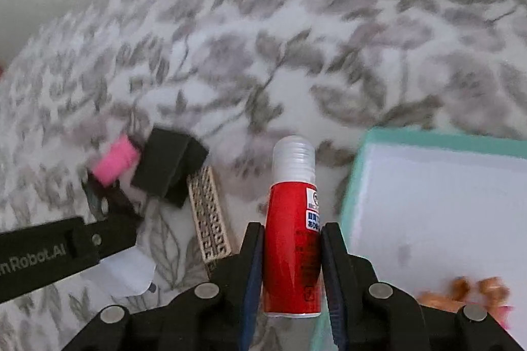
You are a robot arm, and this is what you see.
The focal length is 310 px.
The red glue tube located at (293, 292) width in meters? Answer: The red glue tube located at (293, 292) is roughly 0.021 metres across.
Which is nearest the camera out of the red glue tube located at (293, 292) and the teal-rimmed box located at (423, 141)? Answer: In this photo, of the red glue tube located at (293, 292) and the teal-rimmed box located at (423, 141), the one closer to the camera is the red glue tube.
